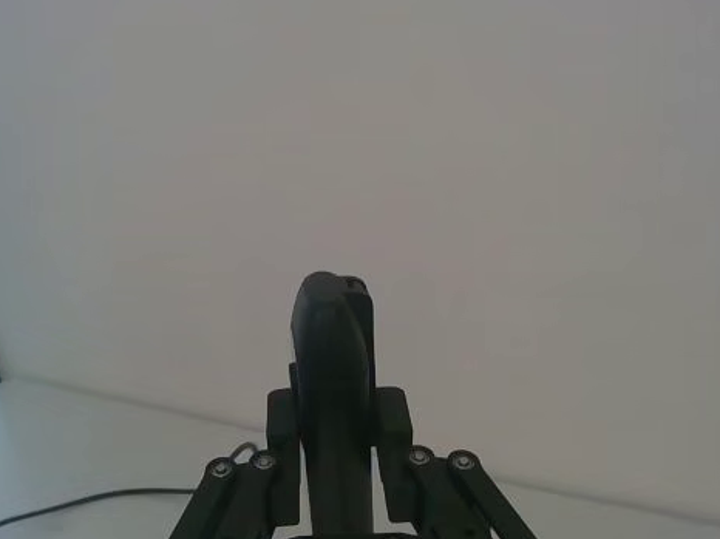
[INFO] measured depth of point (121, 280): 69 cm
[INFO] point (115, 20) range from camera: 57 cm
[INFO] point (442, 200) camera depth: 48 cm
